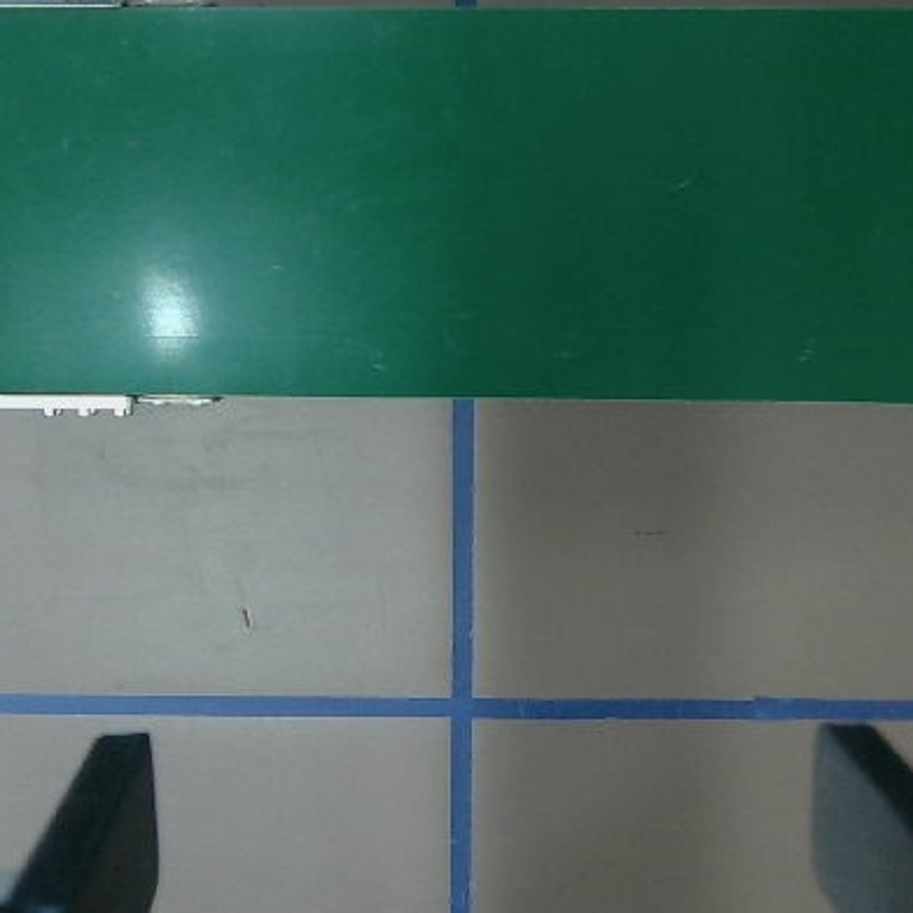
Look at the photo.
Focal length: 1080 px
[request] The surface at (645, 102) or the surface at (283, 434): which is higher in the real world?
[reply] the surface at (645, 102)
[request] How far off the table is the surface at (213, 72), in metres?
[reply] about 0.069 metres
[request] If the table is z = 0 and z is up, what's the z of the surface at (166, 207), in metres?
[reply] about 0.068 metres
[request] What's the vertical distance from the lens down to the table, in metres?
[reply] about 0.494 metres
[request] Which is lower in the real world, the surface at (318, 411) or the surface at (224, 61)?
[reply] the surface at (318, 411)
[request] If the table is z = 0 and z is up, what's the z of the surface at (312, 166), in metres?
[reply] about 0.068 metres
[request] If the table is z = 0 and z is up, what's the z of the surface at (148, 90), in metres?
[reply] about 0.069 metres
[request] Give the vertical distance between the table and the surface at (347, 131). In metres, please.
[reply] about 0.068 metres
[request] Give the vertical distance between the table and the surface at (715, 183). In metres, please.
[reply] about 0.066 metres
